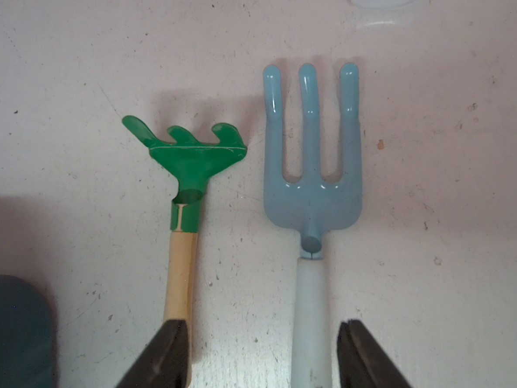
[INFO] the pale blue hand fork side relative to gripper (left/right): right
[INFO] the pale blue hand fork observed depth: 0.19 m
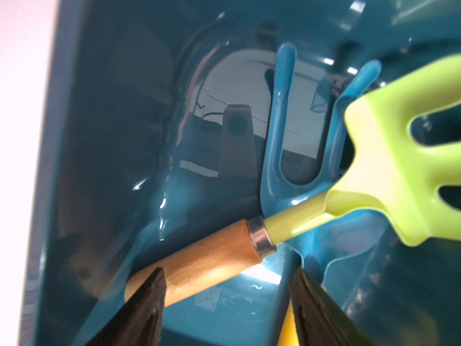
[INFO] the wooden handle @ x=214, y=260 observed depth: 0.11 m
